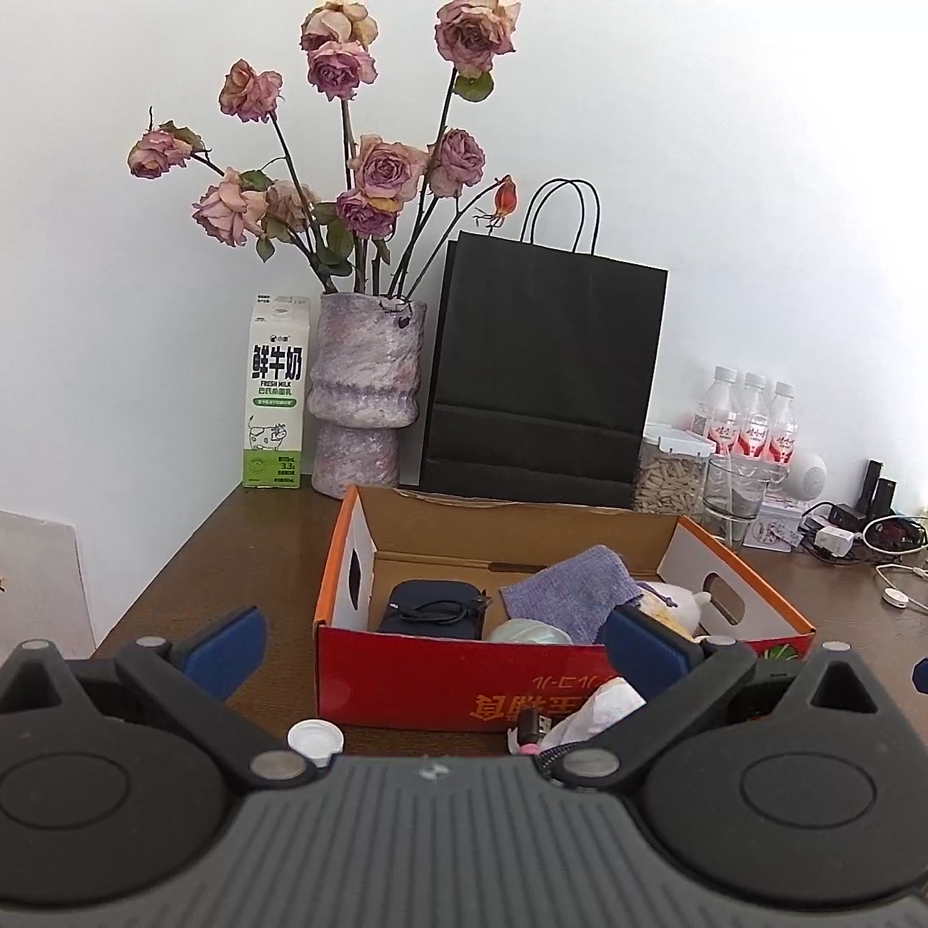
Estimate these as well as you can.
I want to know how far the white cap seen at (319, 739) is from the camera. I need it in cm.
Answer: 25.7 centimeters
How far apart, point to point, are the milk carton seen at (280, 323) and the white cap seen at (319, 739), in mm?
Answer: 470 millimeters
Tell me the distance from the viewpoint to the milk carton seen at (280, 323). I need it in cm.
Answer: 58.2 centimeters
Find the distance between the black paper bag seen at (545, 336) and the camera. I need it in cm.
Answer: 58.5 centimeters
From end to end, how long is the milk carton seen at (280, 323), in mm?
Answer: 230 millimeters
